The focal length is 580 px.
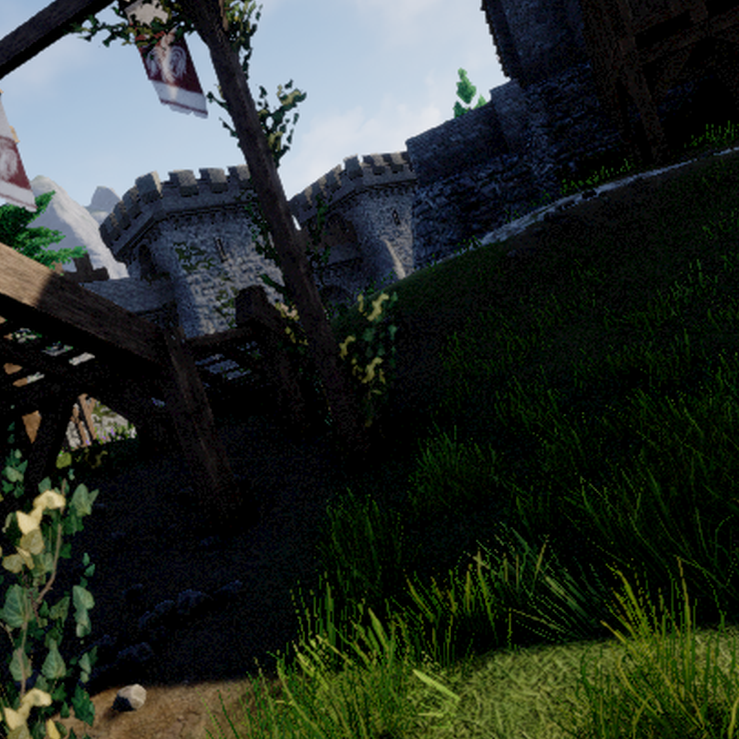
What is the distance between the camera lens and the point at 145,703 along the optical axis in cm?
389

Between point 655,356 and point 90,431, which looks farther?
point 90,431

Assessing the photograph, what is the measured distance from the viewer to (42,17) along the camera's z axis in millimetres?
8302

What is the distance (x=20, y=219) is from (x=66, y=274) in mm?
27189

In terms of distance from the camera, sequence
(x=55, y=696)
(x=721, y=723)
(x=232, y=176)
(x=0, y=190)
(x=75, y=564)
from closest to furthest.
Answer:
(x=721, y=723) < (x=55, y=696) < (x=75, y=564) < (x=0, y=190) < (x=232, y=176)

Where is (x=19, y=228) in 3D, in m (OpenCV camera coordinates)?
(-7.94, -3.22, 12.81)

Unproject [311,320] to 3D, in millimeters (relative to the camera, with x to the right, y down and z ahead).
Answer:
(-801, -697, 7825)

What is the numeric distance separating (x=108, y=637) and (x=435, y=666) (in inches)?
120

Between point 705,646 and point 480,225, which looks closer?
point 705,646

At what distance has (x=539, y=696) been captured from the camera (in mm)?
2801

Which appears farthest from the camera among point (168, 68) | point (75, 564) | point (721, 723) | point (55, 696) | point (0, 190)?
point (0, 190)

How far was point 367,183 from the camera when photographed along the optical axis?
2121 inches

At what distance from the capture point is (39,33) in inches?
330

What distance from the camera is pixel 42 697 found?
2608mm

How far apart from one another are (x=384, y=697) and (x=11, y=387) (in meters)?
6.51

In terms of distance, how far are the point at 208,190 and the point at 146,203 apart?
4906 millimetres

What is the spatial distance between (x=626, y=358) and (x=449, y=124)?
15.5m

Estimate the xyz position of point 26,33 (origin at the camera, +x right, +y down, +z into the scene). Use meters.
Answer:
(-5.21, -5.12, 8.45)

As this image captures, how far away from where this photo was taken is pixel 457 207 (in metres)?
20.1

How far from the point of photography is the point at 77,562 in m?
6.94

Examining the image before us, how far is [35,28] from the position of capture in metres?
8.38

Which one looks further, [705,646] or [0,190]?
[0,190]

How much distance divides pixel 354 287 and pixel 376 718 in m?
53.8
